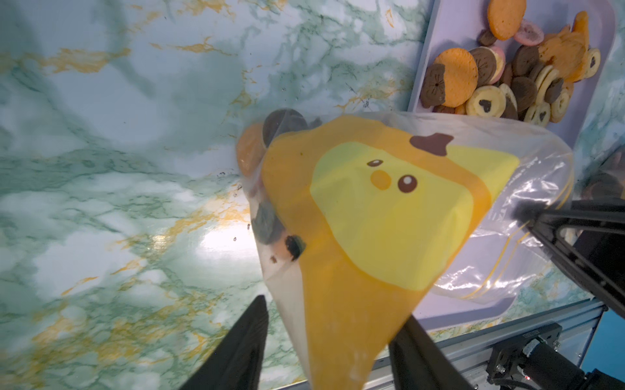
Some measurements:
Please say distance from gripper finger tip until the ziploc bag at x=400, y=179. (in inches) Around 2.4 in
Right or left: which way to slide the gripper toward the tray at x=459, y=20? Right
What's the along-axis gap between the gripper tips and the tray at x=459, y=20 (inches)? Around 6.6 in
